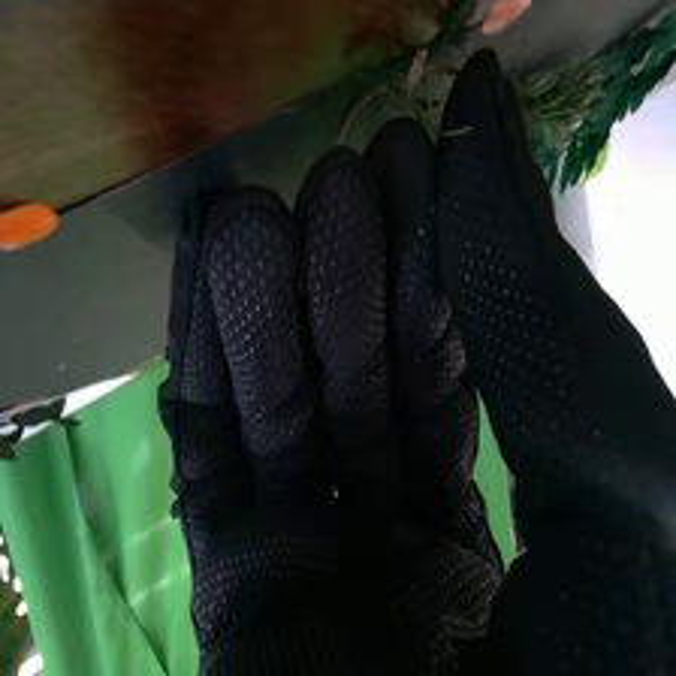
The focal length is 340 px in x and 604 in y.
The extra depth of point (656, 143) over point (128, 602) is 115 centimetres.
Point (101, 460) appears at a camera distance of 130 centimetres.
From the viewpoint of this photo, point (95, 508) is 130 centimetres away.
Point (25, 544) lies at roughly 125 centimetres from the camera.
Looking through the camera, point (158, 514) is about 133 centimetres away.
